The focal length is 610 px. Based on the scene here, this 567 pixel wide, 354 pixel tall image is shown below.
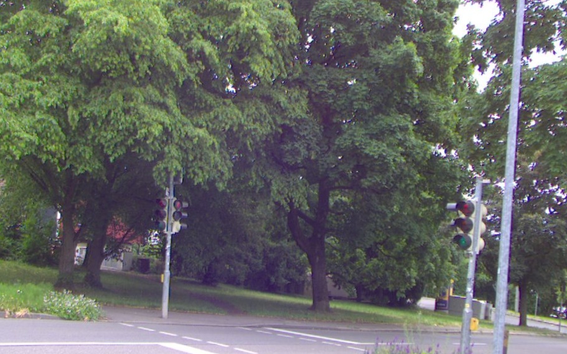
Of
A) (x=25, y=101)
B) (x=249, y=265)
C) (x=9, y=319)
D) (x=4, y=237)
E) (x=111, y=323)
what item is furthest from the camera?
(x=249, y=265)

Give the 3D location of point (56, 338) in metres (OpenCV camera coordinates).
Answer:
(-3.56, 2.42, 9.16)

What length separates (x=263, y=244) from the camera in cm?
4218

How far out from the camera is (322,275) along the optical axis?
2621 cm

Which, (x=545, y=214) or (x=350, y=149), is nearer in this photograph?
(x=350, y=149)

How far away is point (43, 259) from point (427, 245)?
21.2 m

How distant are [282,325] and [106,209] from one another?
707 centimetres

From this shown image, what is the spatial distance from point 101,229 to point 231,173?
8.57 meters

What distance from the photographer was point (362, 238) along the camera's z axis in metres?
25.0

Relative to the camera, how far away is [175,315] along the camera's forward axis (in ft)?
55.0

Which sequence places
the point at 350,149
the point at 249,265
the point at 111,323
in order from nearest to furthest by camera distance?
the point at 111,323 → the point at 350,149 → the point at 249,265

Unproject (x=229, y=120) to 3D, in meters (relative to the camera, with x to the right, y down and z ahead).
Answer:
(-1.46, -1.44, 16.64)

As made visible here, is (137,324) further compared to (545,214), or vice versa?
(545,214)

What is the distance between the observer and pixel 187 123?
15511 mm

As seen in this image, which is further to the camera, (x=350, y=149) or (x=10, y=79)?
(x=350, y=149)

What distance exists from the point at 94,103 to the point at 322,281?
47.7ft

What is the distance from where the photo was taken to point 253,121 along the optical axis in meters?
17.5

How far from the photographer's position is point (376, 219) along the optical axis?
24052 millimetres

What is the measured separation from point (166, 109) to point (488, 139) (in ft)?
27.4

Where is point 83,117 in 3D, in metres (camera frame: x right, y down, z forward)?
(-5.17, -1.49, 15.68)

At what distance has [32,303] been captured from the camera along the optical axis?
11.8m

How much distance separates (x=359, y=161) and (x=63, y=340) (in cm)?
1564

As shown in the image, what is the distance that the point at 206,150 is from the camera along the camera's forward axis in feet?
52.7
